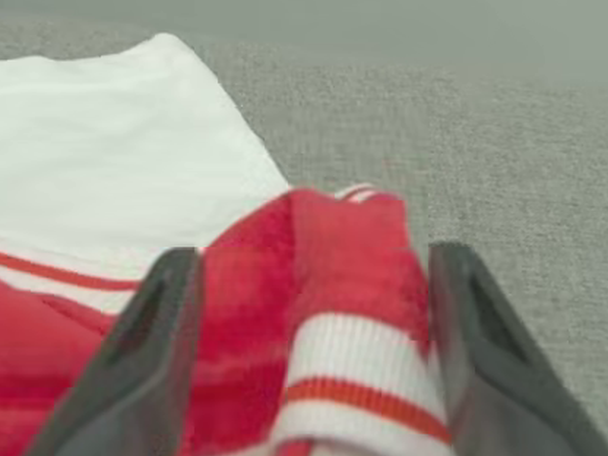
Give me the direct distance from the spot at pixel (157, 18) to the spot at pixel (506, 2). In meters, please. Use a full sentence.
Taking depth into account, the spot at pixel (157, 18) and the spot at pixel (506, 2) are 0.270 m apart.

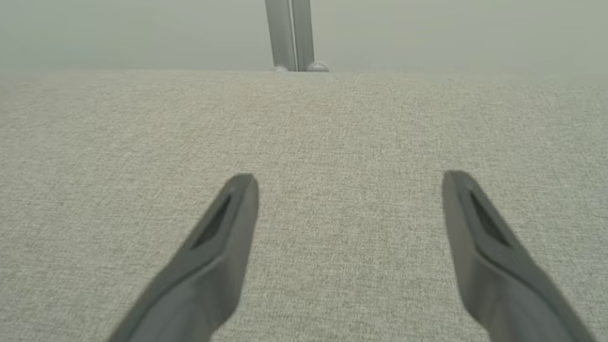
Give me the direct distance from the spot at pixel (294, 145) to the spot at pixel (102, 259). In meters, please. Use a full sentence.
Taking depth into account, the spot at pixel (294, 145) and the spot at pixel (102, 259) are 0.144 m apart.

